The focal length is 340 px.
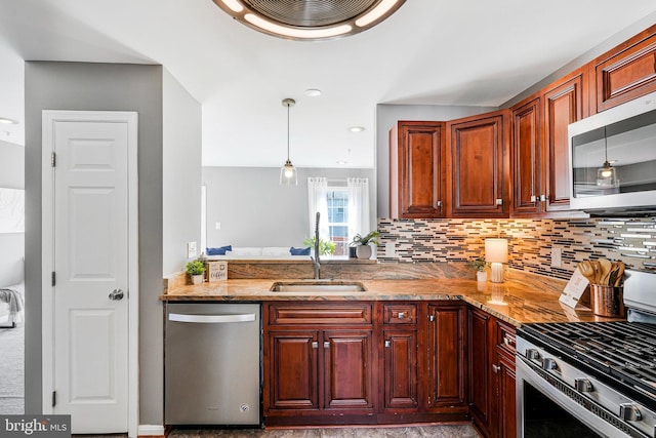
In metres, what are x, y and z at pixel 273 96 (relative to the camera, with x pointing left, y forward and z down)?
(0.45, 2.76, -1.00)

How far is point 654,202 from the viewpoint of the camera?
49.7 inches

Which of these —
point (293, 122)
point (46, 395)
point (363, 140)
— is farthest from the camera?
point (363, 140)

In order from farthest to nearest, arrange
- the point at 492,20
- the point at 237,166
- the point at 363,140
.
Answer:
1. the point at 237,166
2. the point at 363,140
3. the point at 492,20

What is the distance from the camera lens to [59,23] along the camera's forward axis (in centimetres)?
174

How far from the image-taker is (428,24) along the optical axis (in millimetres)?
1722

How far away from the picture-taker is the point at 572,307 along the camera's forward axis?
191cm

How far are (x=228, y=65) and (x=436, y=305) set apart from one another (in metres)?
2.08

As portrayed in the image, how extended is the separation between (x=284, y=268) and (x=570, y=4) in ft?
7.93

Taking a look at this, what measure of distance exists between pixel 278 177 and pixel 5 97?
14.5 ft

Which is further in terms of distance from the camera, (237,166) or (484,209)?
(237,166)

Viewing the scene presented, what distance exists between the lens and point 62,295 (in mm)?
2121

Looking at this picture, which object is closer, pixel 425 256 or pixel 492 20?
pixel 492 20

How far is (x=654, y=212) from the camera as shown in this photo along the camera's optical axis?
1486 mm

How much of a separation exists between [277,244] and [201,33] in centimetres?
538

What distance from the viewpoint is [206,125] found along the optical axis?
362cm

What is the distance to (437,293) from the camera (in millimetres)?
2252

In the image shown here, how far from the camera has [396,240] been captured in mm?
2887

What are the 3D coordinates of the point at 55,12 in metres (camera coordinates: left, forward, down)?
(1.34, 1.65, -1.01)

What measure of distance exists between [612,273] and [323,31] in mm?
1846

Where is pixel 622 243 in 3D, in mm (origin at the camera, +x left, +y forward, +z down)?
(-1601, 1827, 134)

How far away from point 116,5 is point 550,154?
7.85 ft

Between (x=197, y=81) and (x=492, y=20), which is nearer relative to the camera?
(x=492, y=20)
